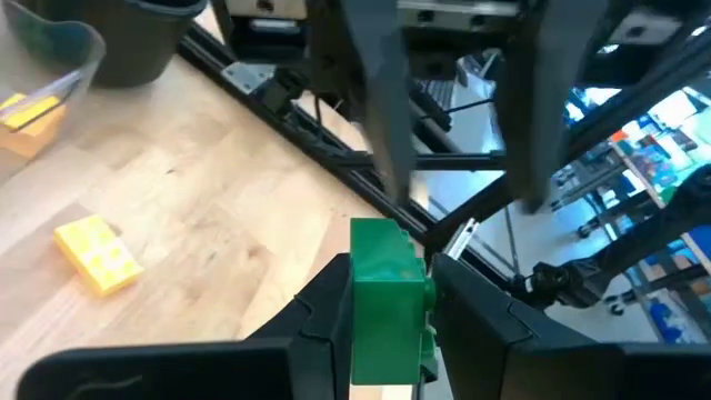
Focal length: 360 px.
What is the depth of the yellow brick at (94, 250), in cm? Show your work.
Real size ≈ 6.8 cm
Edge pixels: (72, 223), (124, 285)
Size in pixels = √((124 - 72)² + (285 - 223)²) = 81 px
Depth = focal length × real size / size in pixels = 360 × 6.8 / 81 = 30.2 cm
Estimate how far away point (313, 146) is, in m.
0.575
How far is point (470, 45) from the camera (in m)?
0.149
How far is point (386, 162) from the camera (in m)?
0.106
